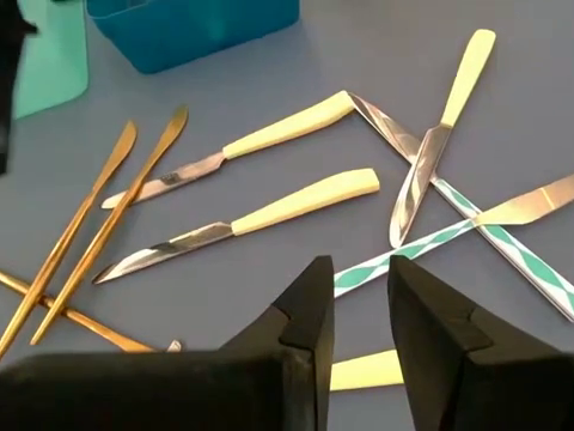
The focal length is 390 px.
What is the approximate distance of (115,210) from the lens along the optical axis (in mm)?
312

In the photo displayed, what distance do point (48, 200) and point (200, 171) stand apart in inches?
5.19

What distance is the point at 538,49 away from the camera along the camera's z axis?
308 mm

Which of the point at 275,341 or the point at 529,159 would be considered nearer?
the point at 275,341

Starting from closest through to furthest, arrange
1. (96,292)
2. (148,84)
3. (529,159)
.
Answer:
(529,159), (96,292), (148,84)

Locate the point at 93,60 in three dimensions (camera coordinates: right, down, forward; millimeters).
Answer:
(-197, -158, 416)

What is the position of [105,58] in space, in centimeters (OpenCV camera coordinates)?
(-18.4, -16.0, 41.4)

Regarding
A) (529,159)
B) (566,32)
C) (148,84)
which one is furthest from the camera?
(148,84)

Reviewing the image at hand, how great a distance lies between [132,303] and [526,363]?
274 mm

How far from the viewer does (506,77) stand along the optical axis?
30.1 cm

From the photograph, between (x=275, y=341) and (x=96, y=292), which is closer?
(x=275, y=341)

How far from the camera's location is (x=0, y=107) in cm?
20.6

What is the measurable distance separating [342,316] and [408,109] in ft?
0.569

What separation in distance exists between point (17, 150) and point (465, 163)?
1.274ft

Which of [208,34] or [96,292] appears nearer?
[96,292]

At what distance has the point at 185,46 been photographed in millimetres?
369

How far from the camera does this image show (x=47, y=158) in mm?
362

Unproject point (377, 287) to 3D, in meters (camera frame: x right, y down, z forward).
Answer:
(0.058, 0.046, 0.246)

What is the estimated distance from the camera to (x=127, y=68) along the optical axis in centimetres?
39.9

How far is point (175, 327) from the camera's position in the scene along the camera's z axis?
0.263 m

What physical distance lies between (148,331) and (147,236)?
0.234 ft

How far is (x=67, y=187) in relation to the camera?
34.2 centimetres

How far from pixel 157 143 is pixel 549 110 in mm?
317
